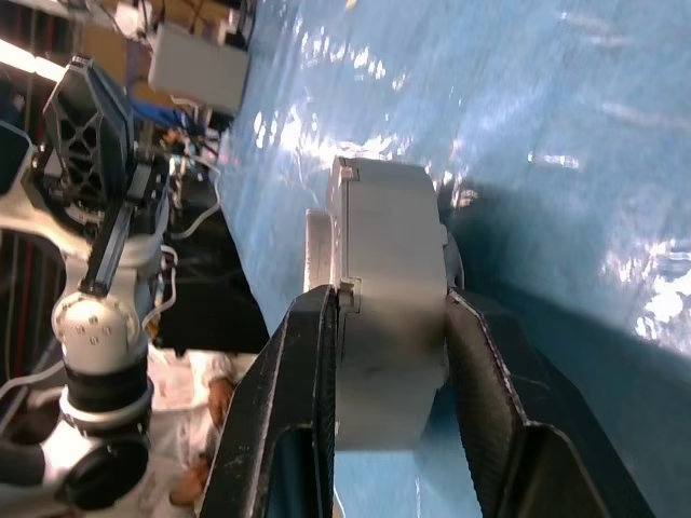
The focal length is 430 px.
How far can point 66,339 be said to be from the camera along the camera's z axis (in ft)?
0.955

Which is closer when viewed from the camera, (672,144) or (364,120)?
(672,144)

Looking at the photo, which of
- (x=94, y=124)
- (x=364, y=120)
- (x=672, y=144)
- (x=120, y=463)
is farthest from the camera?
(x=120, y=463)

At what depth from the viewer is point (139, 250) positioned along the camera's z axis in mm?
275

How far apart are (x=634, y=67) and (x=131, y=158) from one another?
21.2 cm

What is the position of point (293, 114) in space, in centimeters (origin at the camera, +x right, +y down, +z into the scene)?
(-4.4, -13.2, 40.0)

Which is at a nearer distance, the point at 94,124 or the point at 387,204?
the point at 387,204

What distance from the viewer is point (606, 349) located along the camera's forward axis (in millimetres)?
92

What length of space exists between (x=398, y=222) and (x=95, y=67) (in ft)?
0.512

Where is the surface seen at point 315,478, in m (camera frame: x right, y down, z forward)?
(-0.004, 0.033, 0.063)

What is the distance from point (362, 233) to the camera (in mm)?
103

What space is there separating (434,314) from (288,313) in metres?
0.033

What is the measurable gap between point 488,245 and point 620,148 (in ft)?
0.146

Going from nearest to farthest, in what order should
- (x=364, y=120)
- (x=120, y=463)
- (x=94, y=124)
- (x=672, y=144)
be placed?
1. (x=672, y=144)
2. (x=94, y=124)
3. (x=364, y=120)
4. (x=120, y=463)

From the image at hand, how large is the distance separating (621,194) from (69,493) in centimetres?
37.1

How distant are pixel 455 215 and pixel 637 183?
0.210ft

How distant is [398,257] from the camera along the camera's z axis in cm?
9.8

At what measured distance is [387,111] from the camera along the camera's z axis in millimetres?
221

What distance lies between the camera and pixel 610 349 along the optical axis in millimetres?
91

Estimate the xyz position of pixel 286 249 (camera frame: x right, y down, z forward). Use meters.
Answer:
(-0.044, -0.006, 0.354)

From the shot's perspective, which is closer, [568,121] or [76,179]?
[568,121]

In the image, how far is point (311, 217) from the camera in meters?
0.132

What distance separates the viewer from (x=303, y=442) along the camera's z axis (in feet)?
0.198
